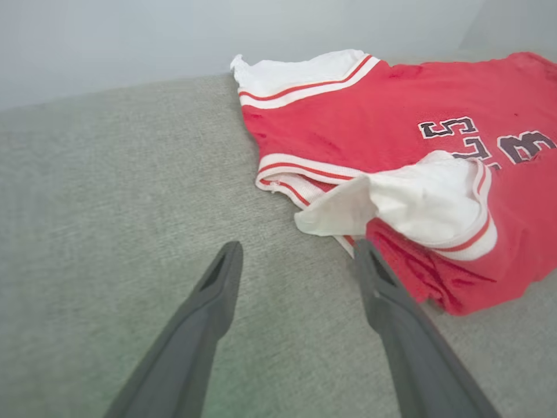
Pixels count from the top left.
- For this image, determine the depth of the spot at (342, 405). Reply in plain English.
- The range from the camera to the spot at (342, 405) is 14.9cm.
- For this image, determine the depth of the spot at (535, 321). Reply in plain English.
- The range from the camera to the spot at (535, 321) is 17.7cm.
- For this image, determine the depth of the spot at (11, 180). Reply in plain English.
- The range from the camera to the spot at (11, 180) is 22.8cm.
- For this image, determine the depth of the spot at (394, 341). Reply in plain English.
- The range from the camera to the spot at (394, 341) is 6.9cm.
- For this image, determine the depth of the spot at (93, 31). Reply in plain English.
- The range from the camera to the spot at (93, 31) is 33.9cm.
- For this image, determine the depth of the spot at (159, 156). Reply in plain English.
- The range from the camera to the spot at (159, 156) is 24.4cm.
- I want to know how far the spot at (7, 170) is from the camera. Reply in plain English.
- The spot at (7, 170) appears at a camera distance of 22.9cm.
